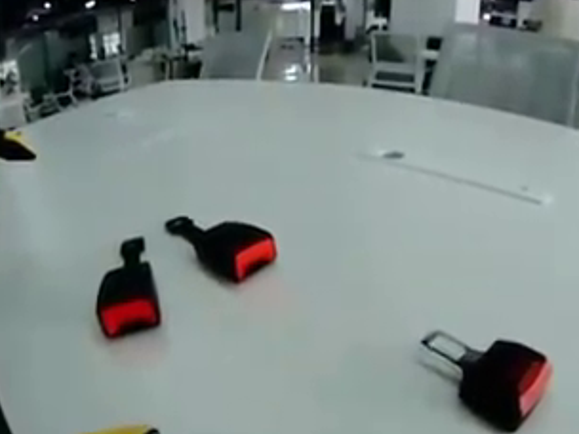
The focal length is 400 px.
Please report the distance between the lens and point (25, 297). Reply in plain English.
Approximately 34cm.
Please compare point (126, 63) and point (322, 118) and say which is nearer to the camera. Reply in plain English.
Point (322, 118) is closer to the camera.
how far behind point (566, 160), depth-wise, is point (174, 29)? Reply in plain English.
About 534cm further away.
